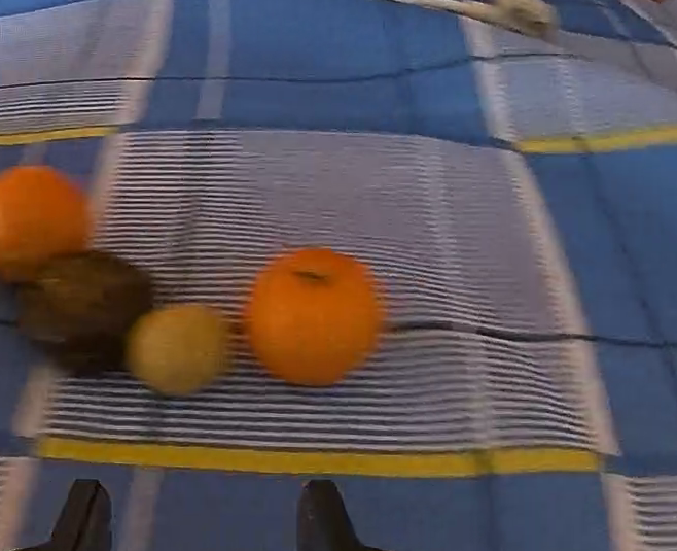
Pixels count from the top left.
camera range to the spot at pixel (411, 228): 24 cm
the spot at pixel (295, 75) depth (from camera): 31 cm
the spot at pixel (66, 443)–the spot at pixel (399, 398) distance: 10 cm
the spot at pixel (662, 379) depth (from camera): 20 cm
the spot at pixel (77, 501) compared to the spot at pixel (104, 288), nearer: the spot at pixel (77, 501)
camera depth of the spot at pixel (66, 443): 16 cm
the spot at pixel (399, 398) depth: 18 cm
